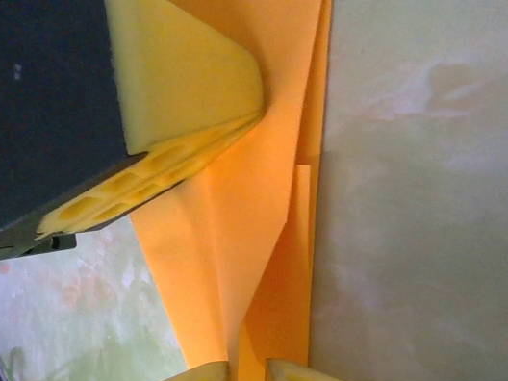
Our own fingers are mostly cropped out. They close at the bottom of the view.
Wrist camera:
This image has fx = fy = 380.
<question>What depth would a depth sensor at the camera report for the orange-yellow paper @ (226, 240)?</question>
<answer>10.7 cm.</answer>
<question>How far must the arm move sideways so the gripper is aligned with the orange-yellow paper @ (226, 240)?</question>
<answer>Left: 0.6 cm.</answer>
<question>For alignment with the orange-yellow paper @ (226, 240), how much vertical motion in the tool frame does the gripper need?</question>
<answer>Up: 2.5 cm.</answer>
